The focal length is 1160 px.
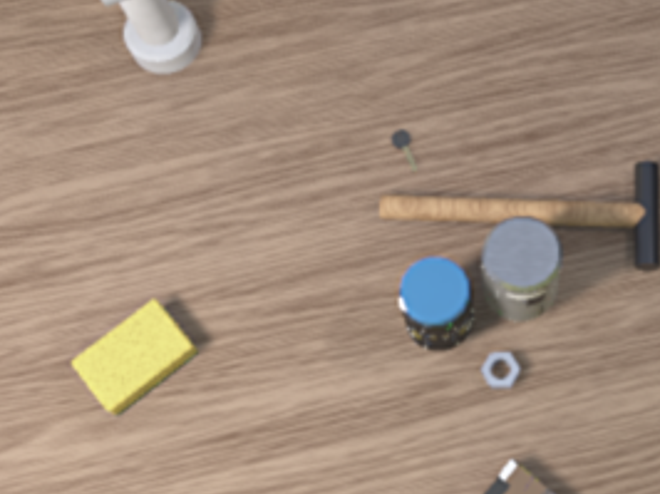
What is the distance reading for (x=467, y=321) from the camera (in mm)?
1080

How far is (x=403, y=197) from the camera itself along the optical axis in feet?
3.827

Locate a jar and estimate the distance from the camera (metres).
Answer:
(437,304), 1.039 metres

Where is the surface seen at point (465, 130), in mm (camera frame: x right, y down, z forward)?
(142, -123, 1207)

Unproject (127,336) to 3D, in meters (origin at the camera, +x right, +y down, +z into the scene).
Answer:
(-0.190, 0.085, 1.149)

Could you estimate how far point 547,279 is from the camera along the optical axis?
3.382 ft

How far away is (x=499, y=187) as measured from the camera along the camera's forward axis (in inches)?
46.51

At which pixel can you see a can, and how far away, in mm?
(522, 266), 1037 mm

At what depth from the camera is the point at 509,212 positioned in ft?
3.759

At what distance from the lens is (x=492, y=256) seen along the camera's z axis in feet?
3.423

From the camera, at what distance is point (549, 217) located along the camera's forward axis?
3.742 ft

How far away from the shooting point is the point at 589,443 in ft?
3.561
